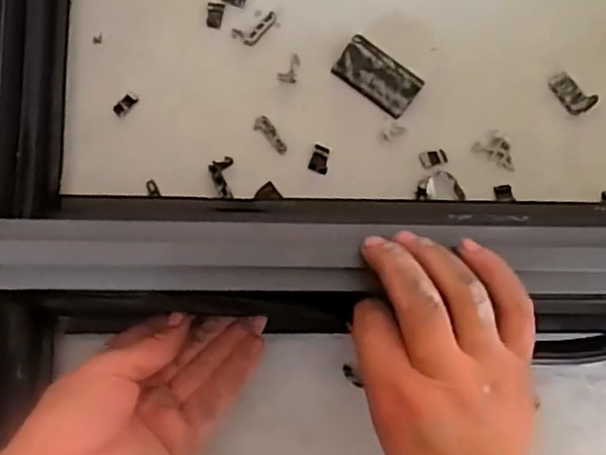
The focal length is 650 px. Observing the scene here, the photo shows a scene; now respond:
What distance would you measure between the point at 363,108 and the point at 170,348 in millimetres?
200

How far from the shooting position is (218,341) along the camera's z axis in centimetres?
37.9

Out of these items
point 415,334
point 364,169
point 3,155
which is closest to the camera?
point 415,334

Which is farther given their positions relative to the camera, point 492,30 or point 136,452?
point 492,30

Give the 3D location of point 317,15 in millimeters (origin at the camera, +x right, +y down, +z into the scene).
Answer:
(10, -144, 442)

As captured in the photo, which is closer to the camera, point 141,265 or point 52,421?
point 52,421

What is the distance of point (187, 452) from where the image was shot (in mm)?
344

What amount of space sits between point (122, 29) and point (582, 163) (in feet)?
1.061

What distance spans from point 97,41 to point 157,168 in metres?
0.094

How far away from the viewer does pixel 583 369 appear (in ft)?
1.392

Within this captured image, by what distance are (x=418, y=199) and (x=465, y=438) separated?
168mm

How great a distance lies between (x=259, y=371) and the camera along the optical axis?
0.401 meters

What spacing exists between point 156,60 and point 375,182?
6.53 inches

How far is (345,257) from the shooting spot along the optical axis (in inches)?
13.45

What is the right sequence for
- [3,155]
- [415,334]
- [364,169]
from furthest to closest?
[364,169]
[3,155]
[415,334]

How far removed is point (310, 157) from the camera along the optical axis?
425 mm

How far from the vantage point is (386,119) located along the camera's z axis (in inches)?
17.09

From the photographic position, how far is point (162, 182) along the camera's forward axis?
41.6 centimetres

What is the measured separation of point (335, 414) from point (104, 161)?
215 millimetres

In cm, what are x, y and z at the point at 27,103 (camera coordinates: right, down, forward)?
(-16.7, -7.5, 39.4)

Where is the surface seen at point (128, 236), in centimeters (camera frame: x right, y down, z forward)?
(-9.4, 0.5, 35.1)

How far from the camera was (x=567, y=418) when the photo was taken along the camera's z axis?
42.1 cm
